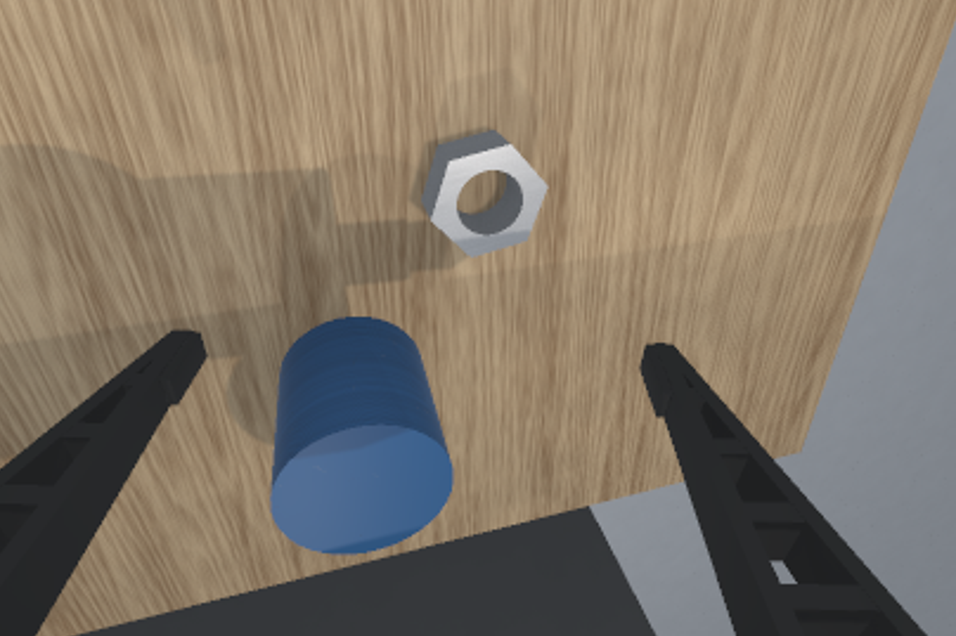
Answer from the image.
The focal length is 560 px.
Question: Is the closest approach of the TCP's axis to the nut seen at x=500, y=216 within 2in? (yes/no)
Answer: Yes

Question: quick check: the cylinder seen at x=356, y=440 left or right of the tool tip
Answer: Left

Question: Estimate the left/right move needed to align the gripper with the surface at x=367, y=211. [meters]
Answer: Left by 0.023m

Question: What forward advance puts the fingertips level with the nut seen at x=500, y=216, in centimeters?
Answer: 6.4cm

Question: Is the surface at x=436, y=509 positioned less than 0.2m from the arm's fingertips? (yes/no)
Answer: Yes

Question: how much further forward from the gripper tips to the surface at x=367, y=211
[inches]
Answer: 2.4in

